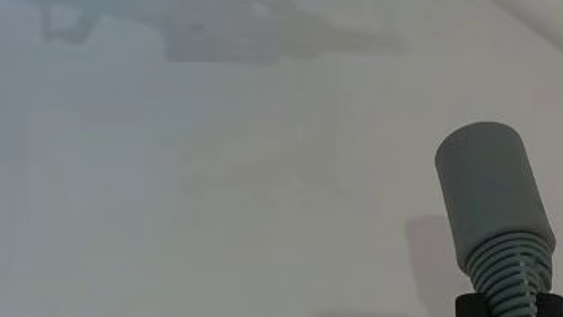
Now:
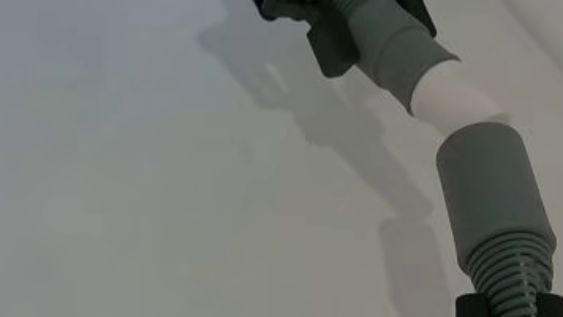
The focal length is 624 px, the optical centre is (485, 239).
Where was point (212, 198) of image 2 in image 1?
[157, 281]
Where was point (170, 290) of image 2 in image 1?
out of view
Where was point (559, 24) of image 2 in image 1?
out of view
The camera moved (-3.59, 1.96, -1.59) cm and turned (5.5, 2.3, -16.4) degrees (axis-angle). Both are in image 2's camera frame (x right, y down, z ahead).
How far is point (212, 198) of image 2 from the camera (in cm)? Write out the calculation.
Same point in image 1: (157, 281)
Lens distortion: small
With the camera's turn undone = (157, 281) rotated by (-5.5, -2.3, 16.4) degrees = (116, 242)
Disparity in x = 116 − 212 = -96 px
Pixels from centre = 116 − 485 = -369 px
Depth = (focal length × move right − pixels from centre × move ahead) ÷ disparity = (624 × (-3.59) − (-369) × (-1.59)) ÷ (-96) = (-2240.16 − 586.71) ÷ (-96) = -2826.87 ÷ (-96) = 29.4 cm
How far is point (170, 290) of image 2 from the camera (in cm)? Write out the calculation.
Same point in image 1: out of view, so can't triangulate
Estimated depth ≈ 25.3 cm
